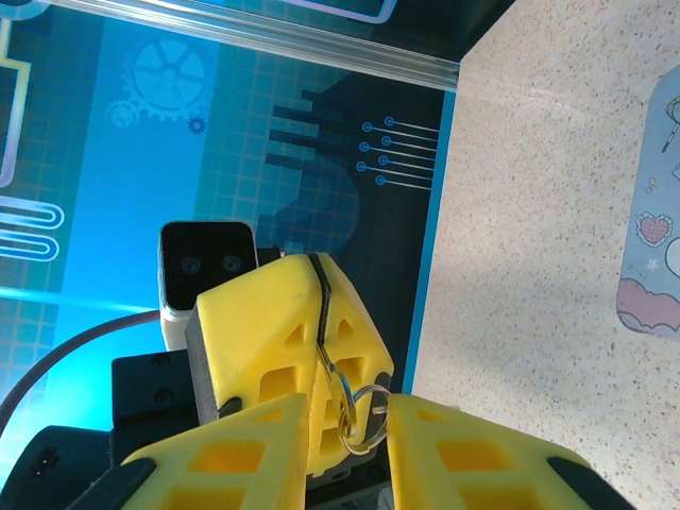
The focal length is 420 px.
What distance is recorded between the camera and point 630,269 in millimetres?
205

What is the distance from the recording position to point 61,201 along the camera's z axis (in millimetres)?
683

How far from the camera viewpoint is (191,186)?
0.716 meters

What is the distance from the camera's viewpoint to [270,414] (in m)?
0.079

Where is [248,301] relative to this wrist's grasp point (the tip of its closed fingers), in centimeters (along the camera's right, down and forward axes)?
(-2.5, -2.4, 1.4)

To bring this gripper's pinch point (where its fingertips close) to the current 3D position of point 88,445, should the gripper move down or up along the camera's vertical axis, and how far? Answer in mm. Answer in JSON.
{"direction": "down", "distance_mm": 54}

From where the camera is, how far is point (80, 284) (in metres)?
0.688

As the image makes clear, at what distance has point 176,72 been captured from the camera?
2.324 ft

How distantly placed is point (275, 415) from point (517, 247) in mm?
419

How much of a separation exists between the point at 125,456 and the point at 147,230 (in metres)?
0.639

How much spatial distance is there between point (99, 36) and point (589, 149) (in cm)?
75.5

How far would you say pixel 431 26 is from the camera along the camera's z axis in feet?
2.157

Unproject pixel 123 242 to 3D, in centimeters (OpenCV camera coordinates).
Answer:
(-36.8, -2.8, 69.9)

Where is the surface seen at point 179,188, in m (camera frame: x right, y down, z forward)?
(-0.279, -0.121, 0.712)

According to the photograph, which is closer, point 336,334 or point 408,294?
point 336,334

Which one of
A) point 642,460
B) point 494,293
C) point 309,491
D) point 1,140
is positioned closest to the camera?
point 309,491

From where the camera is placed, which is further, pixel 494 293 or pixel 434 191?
pixel 434 191

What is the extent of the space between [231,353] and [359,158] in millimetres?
690

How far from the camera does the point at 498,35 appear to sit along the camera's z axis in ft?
1.874

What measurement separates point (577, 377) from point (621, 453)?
0.062 metres

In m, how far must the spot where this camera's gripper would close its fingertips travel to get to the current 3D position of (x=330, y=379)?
0.018

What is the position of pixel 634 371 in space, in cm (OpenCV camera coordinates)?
(19.9, 7.6, 27.9)

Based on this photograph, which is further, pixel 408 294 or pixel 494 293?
pixel 408 294

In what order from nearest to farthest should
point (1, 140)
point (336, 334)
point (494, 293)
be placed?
1. point (336, 334)
2. point (494, 293)
3. point (1, 140)

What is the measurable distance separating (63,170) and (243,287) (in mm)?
736

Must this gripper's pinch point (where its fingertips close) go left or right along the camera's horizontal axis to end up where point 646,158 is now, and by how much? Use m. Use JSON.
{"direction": "right", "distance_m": 0.151}

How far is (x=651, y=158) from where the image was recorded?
0.665ft
